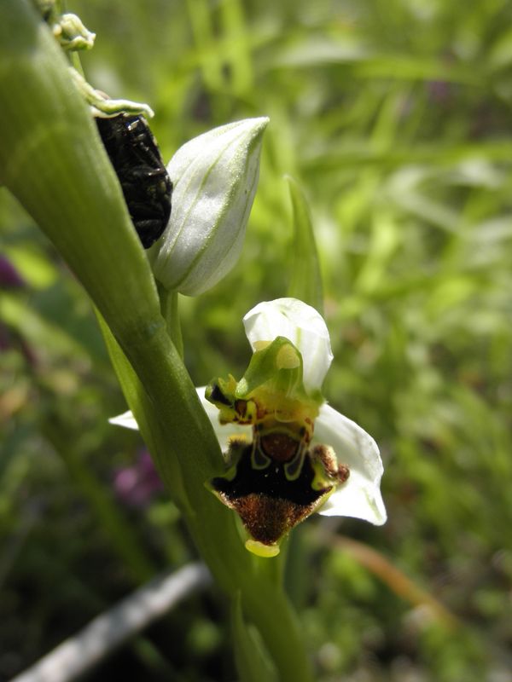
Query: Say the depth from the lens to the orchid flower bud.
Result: The camera is 8.7 centimetres from the orchid flower bud.
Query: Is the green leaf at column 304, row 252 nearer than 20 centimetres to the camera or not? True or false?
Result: true
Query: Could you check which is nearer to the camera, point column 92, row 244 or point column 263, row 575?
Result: Looks like point column 92, row 244.
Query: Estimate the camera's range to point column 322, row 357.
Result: That's 9.6 centimetres.
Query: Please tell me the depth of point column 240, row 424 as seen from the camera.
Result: The depth is 9.5 centimetres.
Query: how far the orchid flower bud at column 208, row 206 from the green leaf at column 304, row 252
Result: Around 1.5 centimetres, point to point.
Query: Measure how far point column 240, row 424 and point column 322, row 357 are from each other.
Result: They're about 1.0 centimetres apart.
